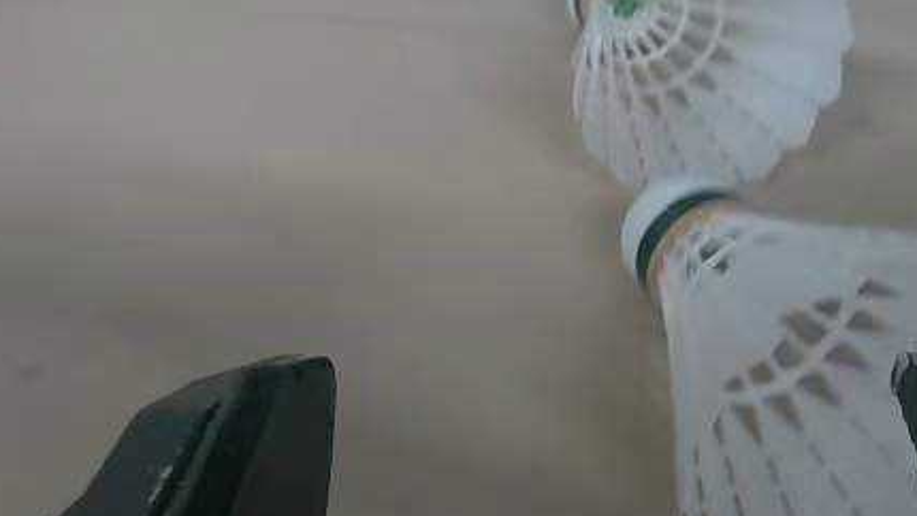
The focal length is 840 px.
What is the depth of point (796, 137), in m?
0.189
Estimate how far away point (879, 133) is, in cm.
20.4
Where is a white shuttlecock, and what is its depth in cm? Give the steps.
Location: (717, 26)
Edge pixels: (576, 52), (851, 40)
Size in the image = √((851 - 576)² + (52 - 40)²) = 275 px
Actual size ≈ 6.3 cm
Distance = focal length · actual size / size in the image = 840 · 6.3 / 275 = 19.2 cm
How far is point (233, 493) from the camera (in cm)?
6.6
